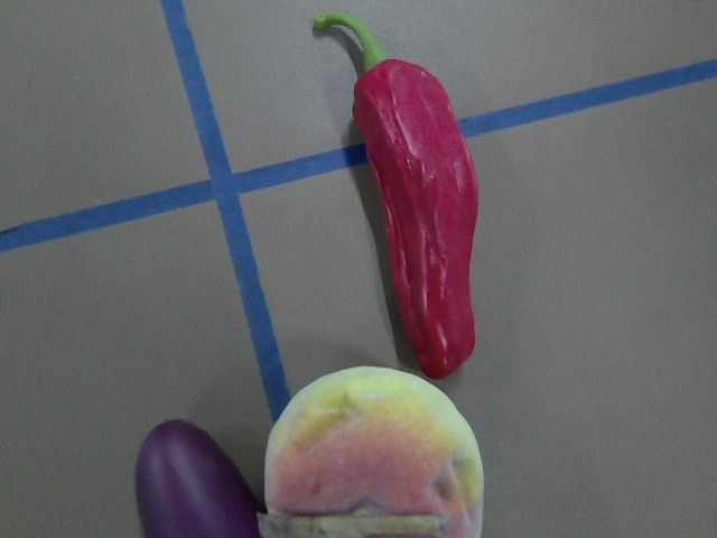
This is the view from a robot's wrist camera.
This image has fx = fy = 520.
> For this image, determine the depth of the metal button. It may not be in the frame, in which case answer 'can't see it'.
can't see it
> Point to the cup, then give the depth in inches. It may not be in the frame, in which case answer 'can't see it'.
can't see it
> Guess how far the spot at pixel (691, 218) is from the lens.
About 10.1 inches.
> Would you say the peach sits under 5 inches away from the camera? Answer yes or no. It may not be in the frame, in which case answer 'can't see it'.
no
